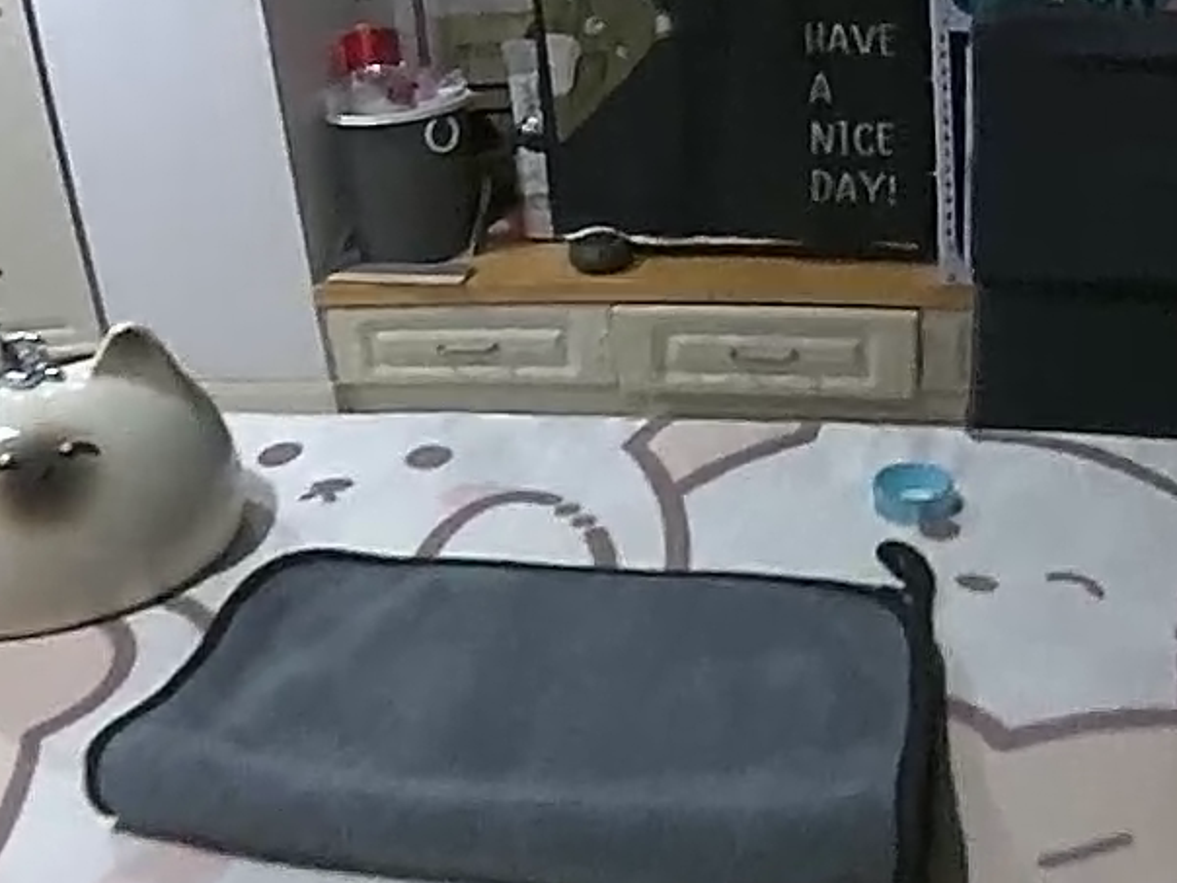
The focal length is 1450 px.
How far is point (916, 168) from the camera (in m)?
2.106
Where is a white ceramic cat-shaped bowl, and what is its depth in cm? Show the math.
Pixel: (63, 501)
Edges: (30, 384), (94, 621)
Apparent span = √((94 - 30)² + (621 - 384)²) = 245 px
True span ≈ 11.4 cm
Distance = focal length × true span / apparent span = 1450 × 11.4 / 245 = 67.5 cm
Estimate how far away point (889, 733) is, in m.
0.503
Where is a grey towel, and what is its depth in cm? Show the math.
Pixel: (462, 722)
Edges: (95, 740), (939, 728)
Apparent span = √((939 - 95)² + (740 - 728)²) = 844 px
True span ≈ 31.0 cm
Distance = focal length × true span / apparent span = 1450 × 31.0 / 844 = 53.3 cm
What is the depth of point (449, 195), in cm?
237.3
